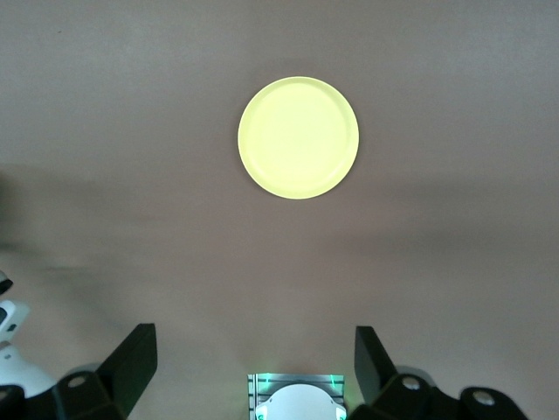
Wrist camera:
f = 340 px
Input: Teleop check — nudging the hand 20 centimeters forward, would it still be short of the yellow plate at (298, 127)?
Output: yes
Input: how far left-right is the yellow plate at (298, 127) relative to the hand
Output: Should be 4.0 centimeters to the right.
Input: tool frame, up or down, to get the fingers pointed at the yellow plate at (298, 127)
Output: It's up in the gripper's frame.
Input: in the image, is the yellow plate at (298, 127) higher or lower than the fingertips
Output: The yellow plate at (298, 127) is higher in the image.
